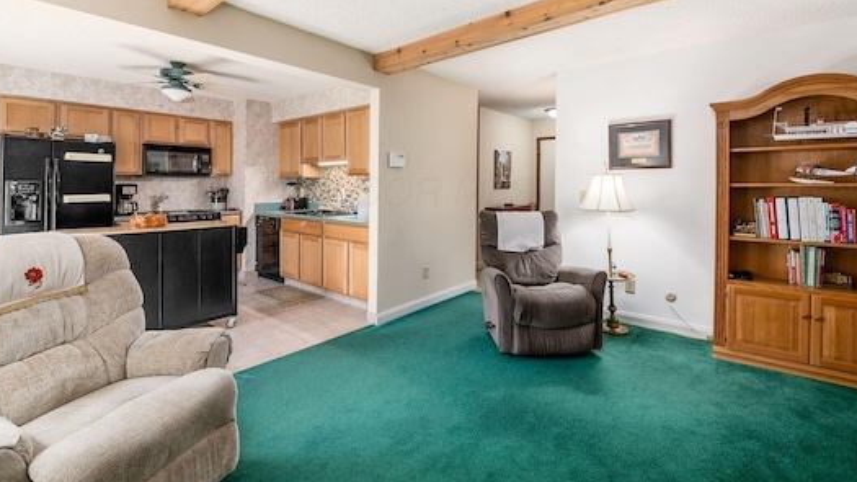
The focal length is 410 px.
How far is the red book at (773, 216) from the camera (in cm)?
287.9
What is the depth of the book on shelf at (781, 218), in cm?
283.8
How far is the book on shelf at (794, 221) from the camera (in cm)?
279.7
